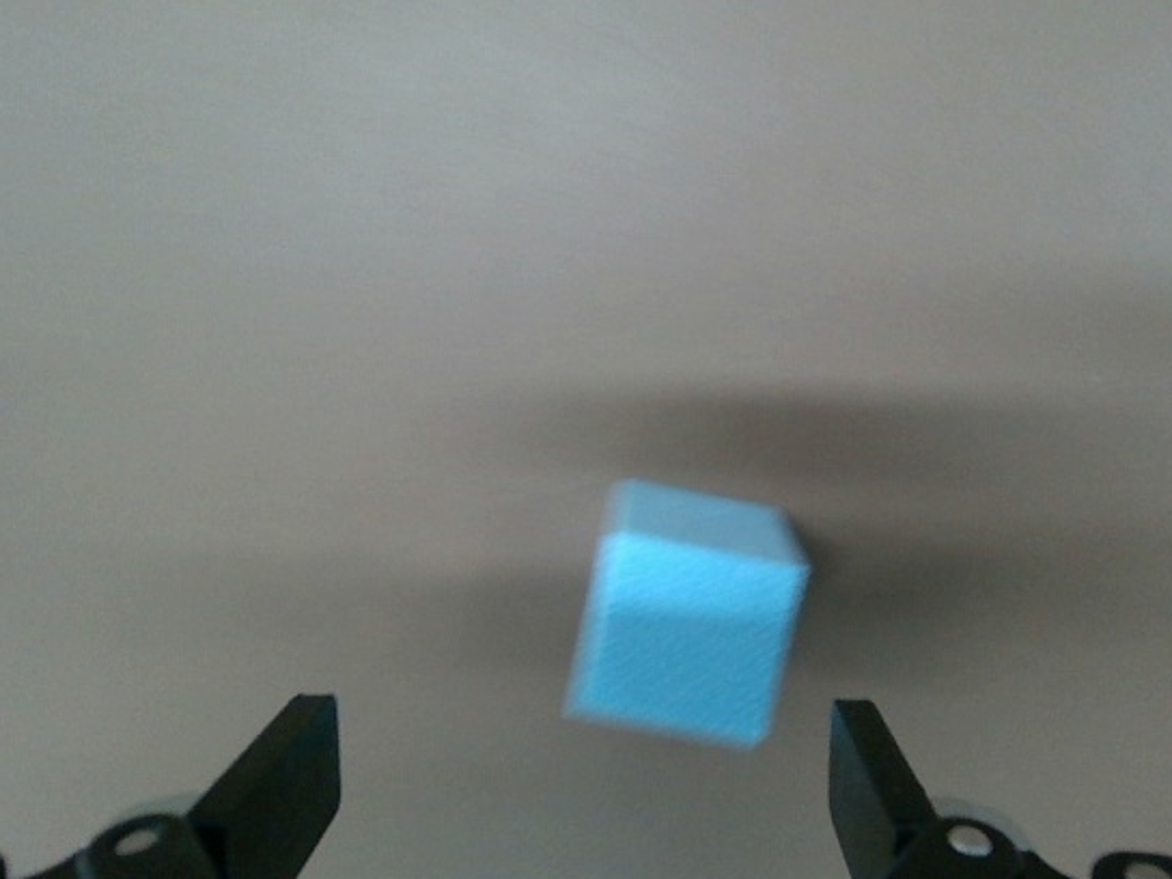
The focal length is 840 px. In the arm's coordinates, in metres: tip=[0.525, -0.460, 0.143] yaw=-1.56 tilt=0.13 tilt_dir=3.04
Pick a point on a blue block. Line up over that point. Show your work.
Blue block: at (699, 584)
Spot straight below the gripper: (606, 572)
Gap right in the image ≈ 0.025 m
Gap up in the image ≈ -0.003 m
Image right, in the arm's axes = (cos(yaw), sin(yaw)) = (cos(-1.56), sin(-1.56)) = (0.011, -1.000)
Image up, in the arm's axes = (-sin(yaw), cos(yaw)) = (1.000, 0.011)
Move = gap right × image right + gap up × image up = 0.025 × (0.011, -1.000) + (-0.003) × (1.000, 0.011) = (-0.003, -0.025) m
Target = tip + move = (0.525, -0.460) + (-0.003, -0.025) = (0.522, -0.485) m
Distance to move = √((-0.003)² + (-0.025)²) = 0.025 m
Already lined up (within 0.02 m)? 0.025 ≥ 0.02, so no
